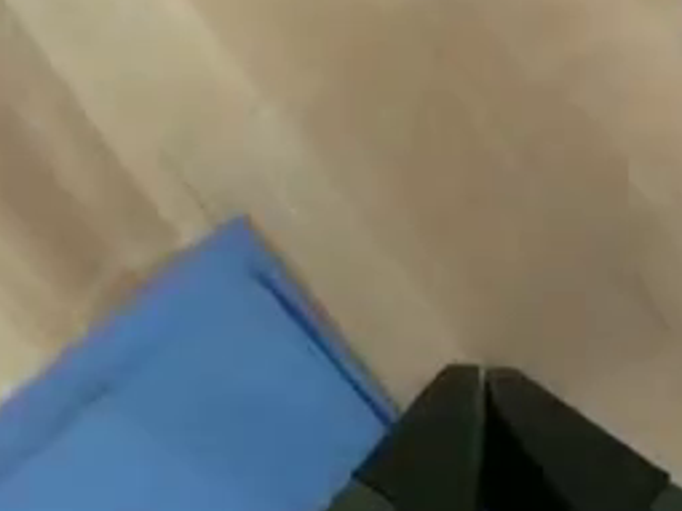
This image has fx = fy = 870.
What depth does the camera see the spot at pixel <619, 453> at?
Answer: It's 7.7 centimetres away.
What depth does the camera see the spot at pixel <421, 488> at?
Answer: It's 7.1 centimetres away.
What depth does the camera see the spot at pixel <183, 231> at?
Answer: It's 11.2 centimetres away.
What depth does the camera see the spot at pixel <300, 89> at?
Answer: It's 10.5 centimetres away.
What depth does the camera see the spot at pixel <228, 169> at?
Answer: It's 10.9 centimetres away.
